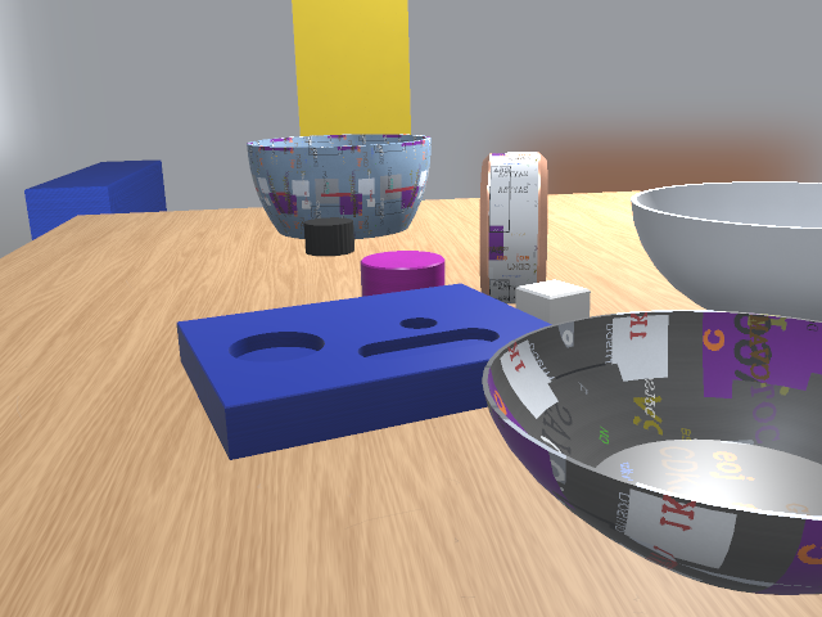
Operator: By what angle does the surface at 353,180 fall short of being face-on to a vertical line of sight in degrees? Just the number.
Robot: 81
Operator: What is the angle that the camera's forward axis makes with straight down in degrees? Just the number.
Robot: 74
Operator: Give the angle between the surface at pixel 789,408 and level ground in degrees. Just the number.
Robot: 43
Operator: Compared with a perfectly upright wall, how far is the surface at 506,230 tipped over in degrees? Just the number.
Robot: 9
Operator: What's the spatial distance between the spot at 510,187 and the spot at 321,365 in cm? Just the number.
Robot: 16.0
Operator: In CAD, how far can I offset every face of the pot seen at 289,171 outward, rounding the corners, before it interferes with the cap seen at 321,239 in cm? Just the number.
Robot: 1.4
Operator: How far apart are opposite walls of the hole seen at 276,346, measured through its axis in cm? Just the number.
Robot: 4.0
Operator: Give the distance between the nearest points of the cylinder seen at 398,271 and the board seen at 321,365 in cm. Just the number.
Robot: 3.0
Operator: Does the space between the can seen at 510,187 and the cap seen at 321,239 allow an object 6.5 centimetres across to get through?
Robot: yes
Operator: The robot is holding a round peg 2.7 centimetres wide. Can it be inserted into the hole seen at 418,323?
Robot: no
